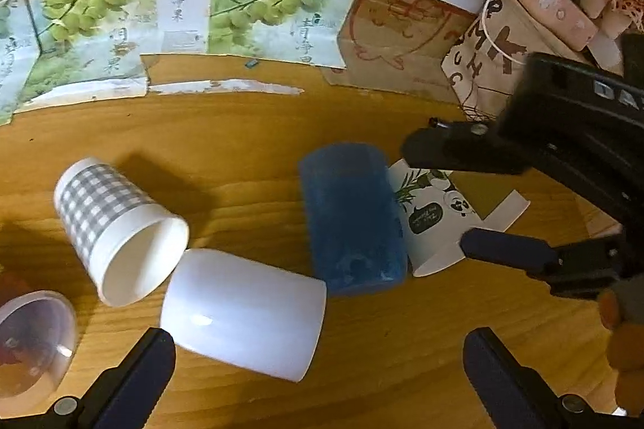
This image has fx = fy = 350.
Prompt: Which edge of the image, right or left, should be trimmed inward to remove the plain white cup at 243,313 while keeping the blue cup at 352,219?
Response: left

Prompt: If x increases rightward in the image, is the image x of the grey checked cup at 118,230 minus the image x of the blue cup at 352,219 negative or positive?
Response: negative

